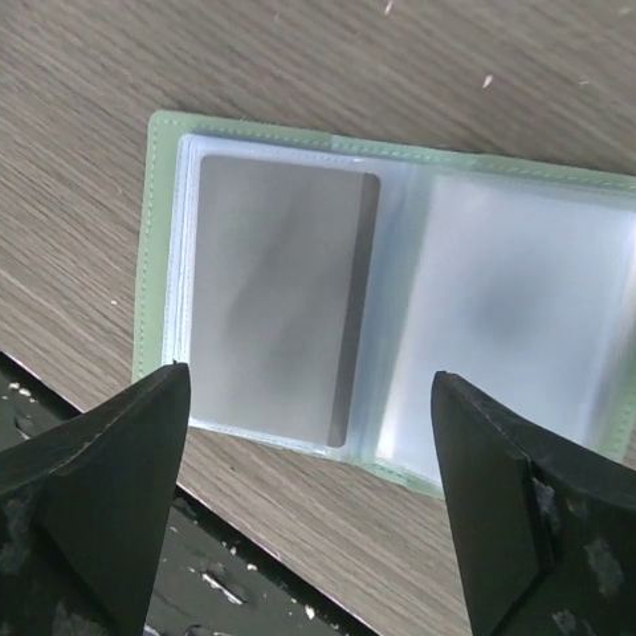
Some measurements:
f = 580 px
Query: Is 2cm more than the distance from the fingertips to the sage-green card holder at (357, 265)? Answer in JSON.
Result: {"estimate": false}
